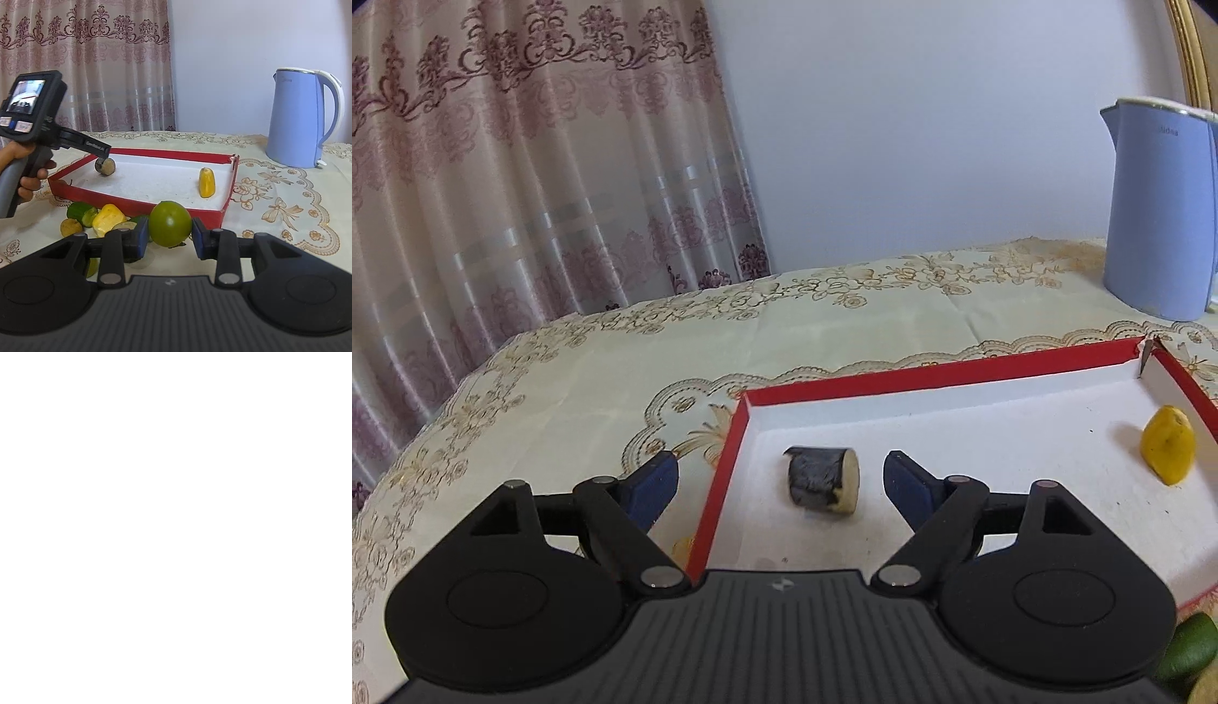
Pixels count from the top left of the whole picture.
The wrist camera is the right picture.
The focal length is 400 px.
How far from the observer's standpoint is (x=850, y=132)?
96.8cm

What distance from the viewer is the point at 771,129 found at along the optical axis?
1.06 metres

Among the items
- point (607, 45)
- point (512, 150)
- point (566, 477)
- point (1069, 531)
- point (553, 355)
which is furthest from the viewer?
point (607, 45)

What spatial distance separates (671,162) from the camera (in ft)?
3.29

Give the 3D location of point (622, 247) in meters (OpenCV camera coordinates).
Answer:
(-0.377, -0.264, 0.876)

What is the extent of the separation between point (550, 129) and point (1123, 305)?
3.416 feet

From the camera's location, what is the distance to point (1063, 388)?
0.791 feet

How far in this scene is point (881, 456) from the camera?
0.24 metres

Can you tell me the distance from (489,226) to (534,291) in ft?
0.57

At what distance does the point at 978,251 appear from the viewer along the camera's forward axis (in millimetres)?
516

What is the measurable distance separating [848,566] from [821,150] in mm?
1103

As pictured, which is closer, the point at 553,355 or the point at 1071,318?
the point at 1071,318

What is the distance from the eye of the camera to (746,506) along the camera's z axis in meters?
0.23

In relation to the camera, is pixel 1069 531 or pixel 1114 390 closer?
pixel 1069 531

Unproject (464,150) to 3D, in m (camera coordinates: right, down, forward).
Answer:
(-0.620, -0.409, 0.524)

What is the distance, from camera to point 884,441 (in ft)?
0.82

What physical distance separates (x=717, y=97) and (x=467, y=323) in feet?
3.06
